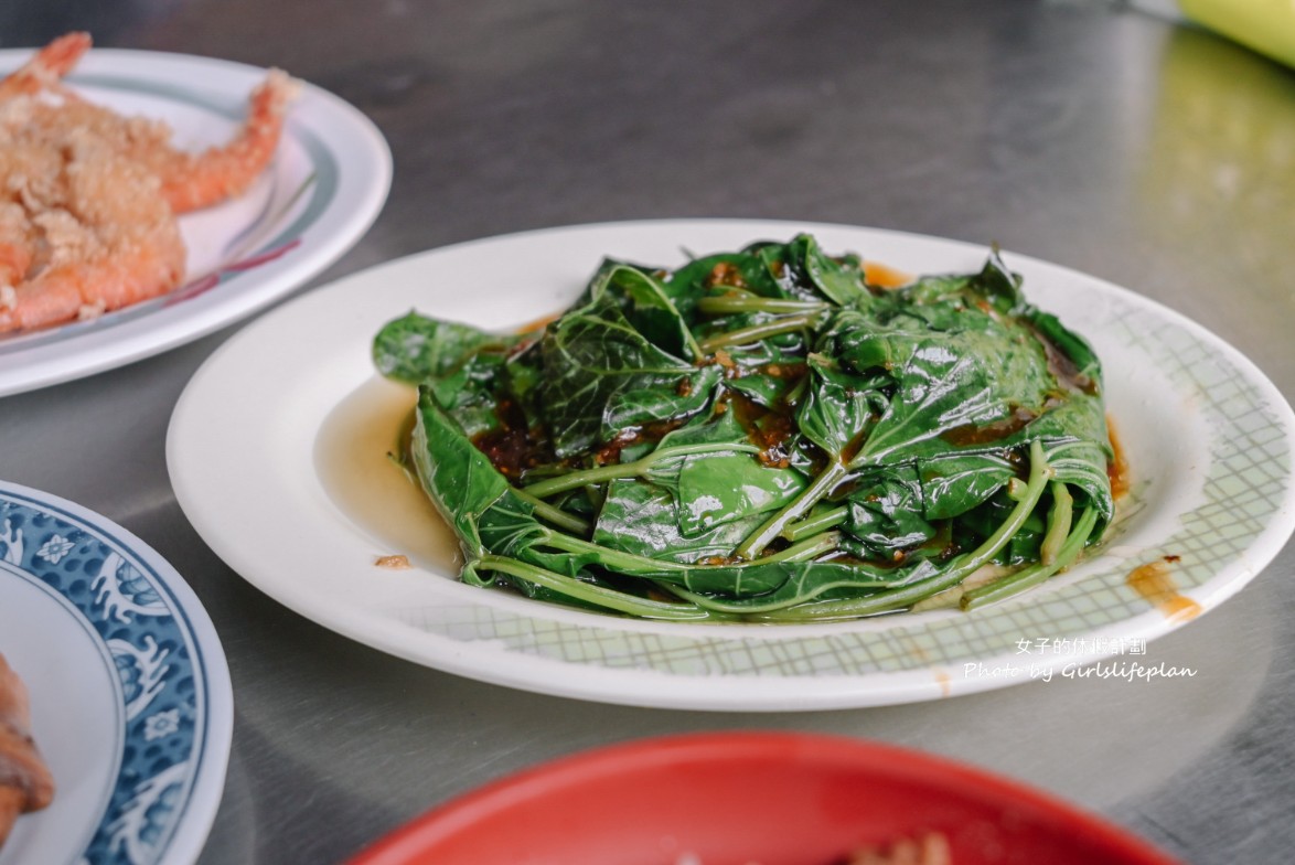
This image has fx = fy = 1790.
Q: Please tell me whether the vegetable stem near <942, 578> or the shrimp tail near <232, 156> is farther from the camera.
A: The shrimp tail lies farther out.
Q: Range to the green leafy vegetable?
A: Roughly 15.5 inches.
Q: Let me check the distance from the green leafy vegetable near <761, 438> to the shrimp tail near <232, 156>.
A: About 9.5 inches, straight-line.
